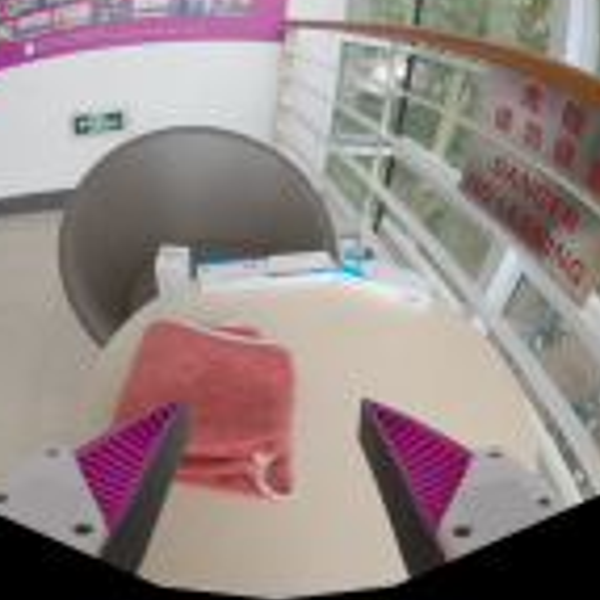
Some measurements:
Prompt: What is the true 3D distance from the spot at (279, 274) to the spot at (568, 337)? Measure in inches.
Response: ~58.4 inches

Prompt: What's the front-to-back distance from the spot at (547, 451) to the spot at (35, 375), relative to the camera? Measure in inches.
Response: 23.0 inches.

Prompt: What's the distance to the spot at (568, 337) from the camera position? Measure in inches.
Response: Roughly 52.2 inches from the viewpoint.

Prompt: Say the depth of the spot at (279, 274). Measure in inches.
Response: Approximately 22.6 inches.

